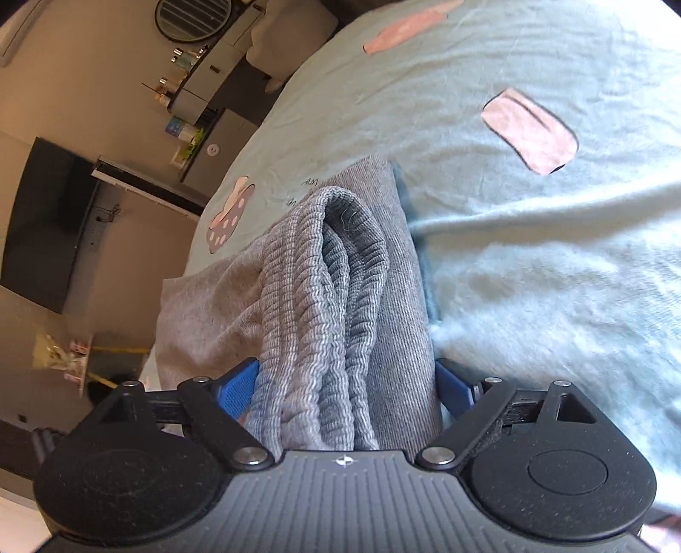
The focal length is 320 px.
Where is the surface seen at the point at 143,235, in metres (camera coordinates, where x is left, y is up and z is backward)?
(1.306, 0.353, -1.739)

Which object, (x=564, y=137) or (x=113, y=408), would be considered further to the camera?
(x=564, y=137)

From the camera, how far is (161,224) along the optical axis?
1763 mm

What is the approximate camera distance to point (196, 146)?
55.32 inches

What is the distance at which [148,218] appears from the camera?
1706 mm

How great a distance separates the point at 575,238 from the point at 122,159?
2056mm

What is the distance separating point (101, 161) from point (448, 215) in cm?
185.0

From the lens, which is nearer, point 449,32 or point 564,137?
point 564,137

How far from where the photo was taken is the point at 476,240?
17.2 cm

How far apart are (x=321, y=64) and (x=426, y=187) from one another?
438mm

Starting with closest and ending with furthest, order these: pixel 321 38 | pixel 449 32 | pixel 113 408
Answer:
pixel 113 408 → pixel 449 32 → pixel 321 38

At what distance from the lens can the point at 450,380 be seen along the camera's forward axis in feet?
0.405

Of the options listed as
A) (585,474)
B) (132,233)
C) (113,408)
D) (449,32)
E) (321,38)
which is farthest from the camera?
(132,233)

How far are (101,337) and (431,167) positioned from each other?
2.515 metres

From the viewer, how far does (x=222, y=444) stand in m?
0.061

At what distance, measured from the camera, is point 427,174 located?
219mm

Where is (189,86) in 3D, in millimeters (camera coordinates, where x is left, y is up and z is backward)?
(747, 968, -1155)

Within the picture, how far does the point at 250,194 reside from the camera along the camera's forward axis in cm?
47.2

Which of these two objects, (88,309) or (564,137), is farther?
(88,309)

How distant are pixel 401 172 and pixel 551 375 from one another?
18.6 centimetres

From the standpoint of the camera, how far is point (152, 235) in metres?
1.767

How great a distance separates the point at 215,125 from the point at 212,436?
1.606 metres

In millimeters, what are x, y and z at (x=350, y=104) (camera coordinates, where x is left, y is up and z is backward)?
(-5, 223, -338)
